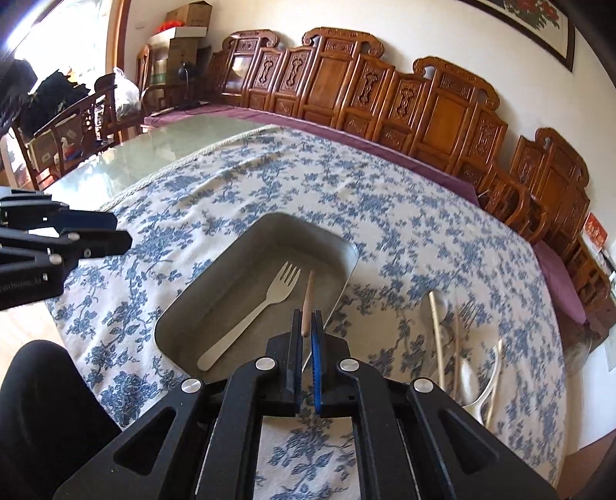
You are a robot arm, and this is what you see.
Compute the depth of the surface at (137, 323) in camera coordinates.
approx. 20.7 cm
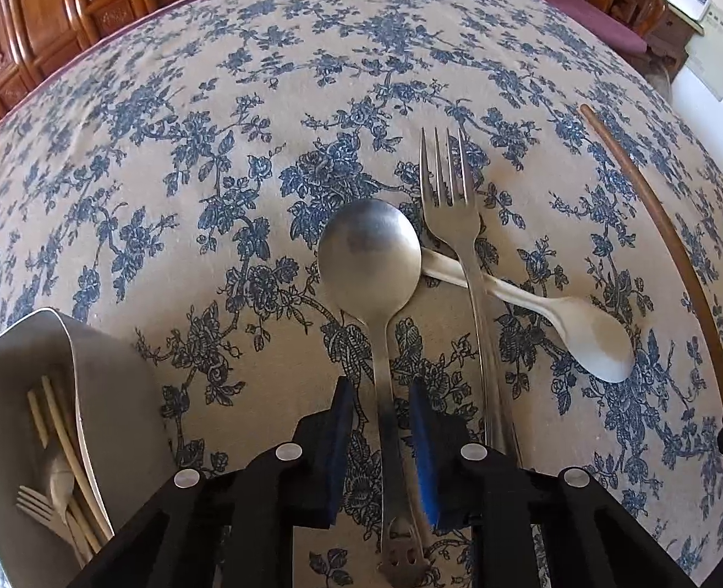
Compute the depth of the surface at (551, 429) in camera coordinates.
approx. 12.1 cm
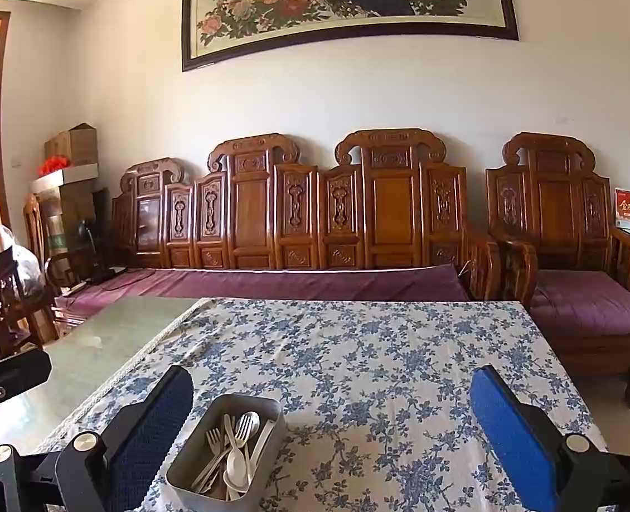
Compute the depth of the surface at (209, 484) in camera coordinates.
approx. 39.5 cm
